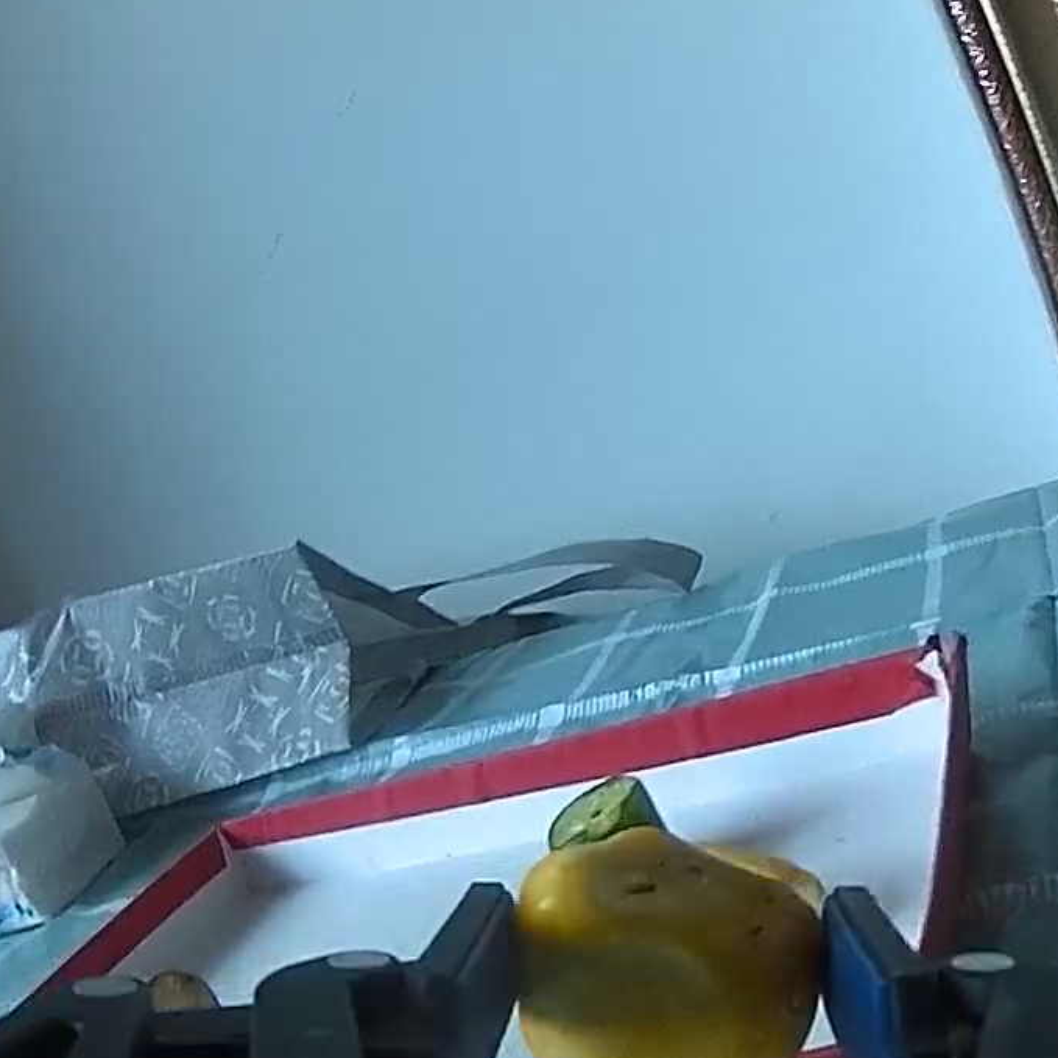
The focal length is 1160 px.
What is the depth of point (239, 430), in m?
0.90
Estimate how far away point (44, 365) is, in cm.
92.5
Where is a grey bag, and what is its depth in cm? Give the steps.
Position in the image: (226, 672)
Opposite edges: (310, 547), (361, 738)
Size in pixels = √((361 - 310)² + (738 - 547)²) = 198 px
Actual size ≈ 10.4 cm
Distance = focal length × actual size / size in pixels = 1160 × 10.4 / 198 = 60.9 cm
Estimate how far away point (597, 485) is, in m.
0.84
